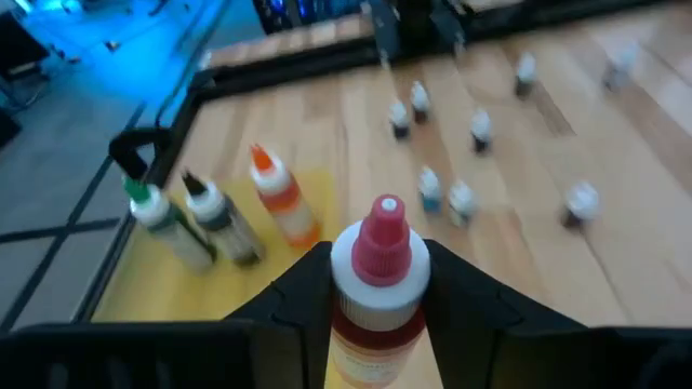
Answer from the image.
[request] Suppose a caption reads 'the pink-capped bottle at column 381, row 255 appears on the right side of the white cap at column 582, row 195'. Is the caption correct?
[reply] no
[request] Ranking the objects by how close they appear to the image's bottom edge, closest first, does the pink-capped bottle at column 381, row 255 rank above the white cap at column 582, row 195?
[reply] yes
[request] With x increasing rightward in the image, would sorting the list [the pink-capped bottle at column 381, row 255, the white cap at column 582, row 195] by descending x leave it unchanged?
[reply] no
